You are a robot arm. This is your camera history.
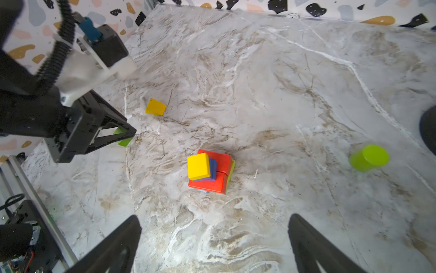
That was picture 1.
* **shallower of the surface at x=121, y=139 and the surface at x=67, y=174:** the surface at x=121, y=139
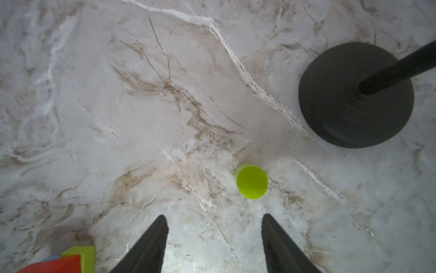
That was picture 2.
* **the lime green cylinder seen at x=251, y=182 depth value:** 145mm
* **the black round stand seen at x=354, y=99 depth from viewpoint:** 164mm
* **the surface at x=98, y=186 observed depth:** 195mm
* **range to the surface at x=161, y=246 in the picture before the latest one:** 275mm
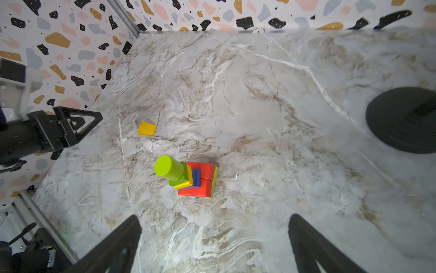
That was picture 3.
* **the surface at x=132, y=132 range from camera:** 470mm
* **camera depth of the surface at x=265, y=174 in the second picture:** 145mm
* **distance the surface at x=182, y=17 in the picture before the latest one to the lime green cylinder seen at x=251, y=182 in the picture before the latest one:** 223mm
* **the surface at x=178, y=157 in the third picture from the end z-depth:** 335mm
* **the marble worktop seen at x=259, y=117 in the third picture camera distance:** 356mm
